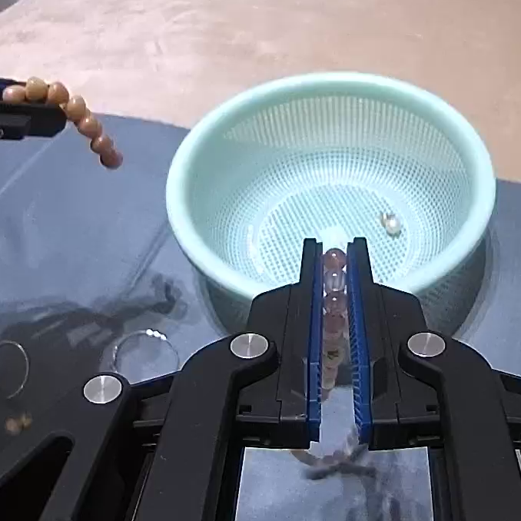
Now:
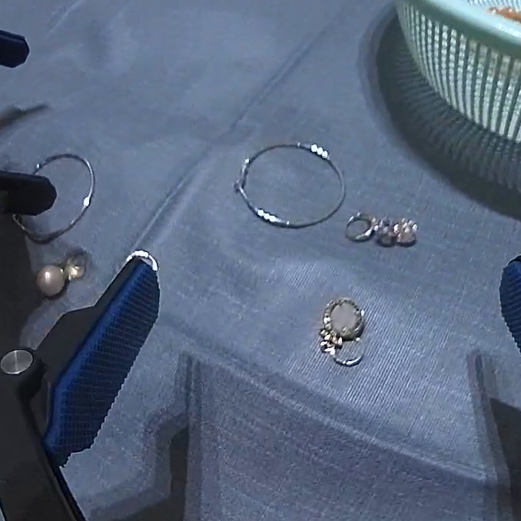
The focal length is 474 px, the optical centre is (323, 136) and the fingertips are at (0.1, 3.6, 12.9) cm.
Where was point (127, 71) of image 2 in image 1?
[39, 265]
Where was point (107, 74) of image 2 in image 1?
[25, 268]
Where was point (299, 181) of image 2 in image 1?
[149, 358]
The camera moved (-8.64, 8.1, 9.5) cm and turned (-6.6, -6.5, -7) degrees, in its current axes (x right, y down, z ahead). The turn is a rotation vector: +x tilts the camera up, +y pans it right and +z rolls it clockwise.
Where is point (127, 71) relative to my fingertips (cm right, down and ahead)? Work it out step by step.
Same point in image 1: (39, 265)
Lens distortion: too large to triangulate
Depth ≈ 26.1 cm
Right of the camera ≈ -11.5 cm
Down from the camera ≈ -3.9 cm
From the fingertips = (right, down, depth) - fingertips = (-11.5, -3.9, 26.1) - (0.1, 3.6, 12.9) = (-11.6, -7.5, 13.2) cm
Would closing now pinch that exact spot? no
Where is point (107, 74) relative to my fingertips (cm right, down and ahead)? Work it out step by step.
Same point in image 1: (25, 268)
Lens distortion: too large to triangulate
Depth ≈ 26.1 cm
Right of the camera ≈ -12.9 cm
Down from the camera ≈ -3.8 cm
From the fingertips = (right, down, depth) - fingertips = (-12.9, -3.8, 26.1) - (0.1, 3.6, 12.9) = (-13.0, -7.4, 13.2) cm
Would closing now pinch that exact spot? no
